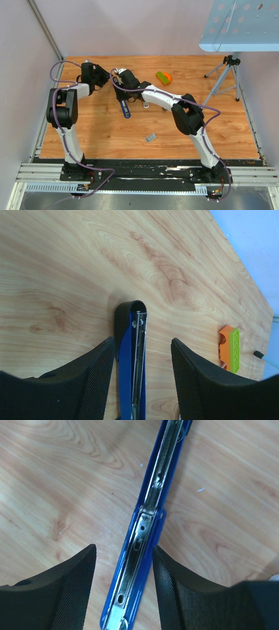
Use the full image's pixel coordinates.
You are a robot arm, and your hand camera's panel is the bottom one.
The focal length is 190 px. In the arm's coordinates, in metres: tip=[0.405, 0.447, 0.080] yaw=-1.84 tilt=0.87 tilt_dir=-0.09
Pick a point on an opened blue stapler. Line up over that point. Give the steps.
Opened blue stapler: pixel (156, 485)
Where the gripper would land: (130, 545)
Gap right in the picture ≈ 0.024 m
Gap up in the picture ≈ 0.052 m
Picture right, in the arm's axes = (cos(yaw), sin(yaw)) = (cos(-1.84), sin(-1.84)) = (-0.266, -0.964)
Picture up, in the arm's axes = (-sin(yaw), cos(yaw)) = (0.964, -0.266)
Move = gap right × picture right + gap up × picture up = 0.024 × (-0.266, -0.964) + 0.052 × (0.964, -0.266) = (0.044, -0.037) m
Target = tip + move = (0.405, 0.447) + (0.044, -0.037) = (0.449, 0.410) m
Distance to move = √(0.044² + (-0.037)²) = 0.057 m
Already lined up (within 0.02 m)? 0.057 ≥ 0.02, so no
